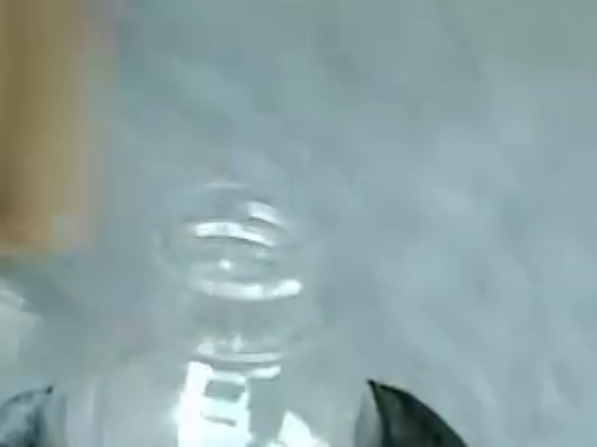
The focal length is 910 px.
(1) Pixel [413, 225] closer than 10 cm to the lens?
1. No 2. Yes
Solution: 1
(2) Pixel [444, 245] closer than 10 cm to the lens?
1. No 2. Yes
Solution: 1
(3) Pixel [262, 318] closer than 11 cm to the lens?
1. Yes 2. No
Solution: 2
(4) Pixel [233, 280] closer than 40 cm to the lens?
1. Yes 2. No
Solution: 1
(5) Pixel [61, 233] closer than 29 cm to the lens?
1. Yes 2. No
Solution: 1
(6) Pixel [156, 340] closer than 50 cm to the lens?
1. No 2. Yes
Solution: 2
(7) distance pixel [156, 340] and pixel [413, 225]
1. 1.9 cm 2. 1.0 cm 3. 7.0 cm 4. 3.6 cm
Solution: 3
